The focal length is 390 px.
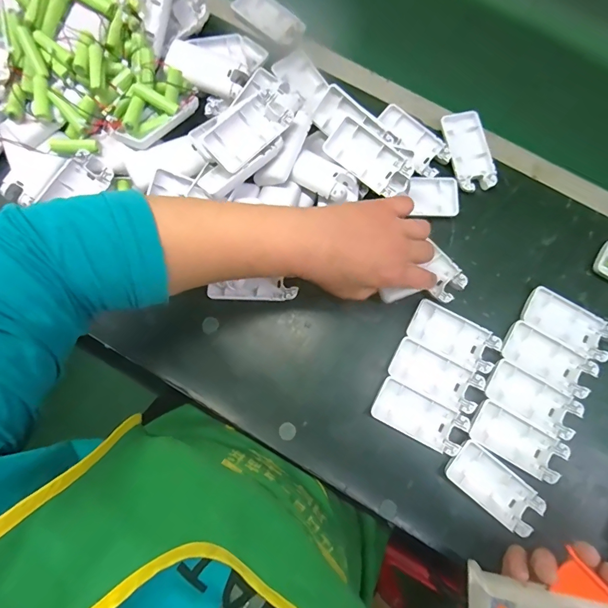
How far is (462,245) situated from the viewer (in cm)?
43.9

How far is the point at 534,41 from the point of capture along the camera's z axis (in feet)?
1.66

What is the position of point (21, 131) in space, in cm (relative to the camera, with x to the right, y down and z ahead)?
(-30.6, -18.7, 41.8)

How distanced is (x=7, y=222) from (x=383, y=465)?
1.236 ft

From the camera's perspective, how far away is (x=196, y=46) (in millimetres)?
446

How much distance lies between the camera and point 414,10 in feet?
1.77

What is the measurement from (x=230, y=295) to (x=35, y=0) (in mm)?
372

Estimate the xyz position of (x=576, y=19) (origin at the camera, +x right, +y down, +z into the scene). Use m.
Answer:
(0.349, -0.365, 0.493)

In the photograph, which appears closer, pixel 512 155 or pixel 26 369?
pixel 26 369

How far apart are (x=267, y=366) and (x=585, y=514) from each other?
1.168ft

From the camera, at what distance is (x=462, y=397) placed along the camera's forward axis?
1.318ft

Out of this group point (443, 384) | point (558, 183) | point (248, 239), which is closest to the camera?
point (248, 239)

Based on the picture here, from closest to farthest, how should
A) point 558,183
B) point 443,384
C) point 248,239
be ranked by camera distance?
1. point 248,239
2. point 443,384
3. point 558,183

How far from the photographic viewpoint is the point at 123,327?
1.394 feet

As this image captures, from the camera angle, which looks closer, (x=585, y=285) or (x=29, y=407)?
(x=29, y=407)

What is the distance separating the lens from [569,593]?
31.9 centimetres

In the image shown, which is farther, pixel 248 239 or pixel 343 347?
pixel 343 347

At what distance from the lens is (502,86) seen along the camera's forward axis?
1.797 feet

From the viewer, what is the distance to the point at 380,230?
13.12 inches

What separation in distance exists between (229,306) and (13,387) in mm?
223

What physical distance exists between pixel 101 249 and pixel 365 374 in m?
0.27

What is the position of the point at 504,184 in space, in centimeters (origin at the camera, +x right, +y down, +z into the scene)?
(23.3, -13.9, 44.8)

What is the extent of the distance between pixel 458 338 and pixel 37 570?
0.39 m
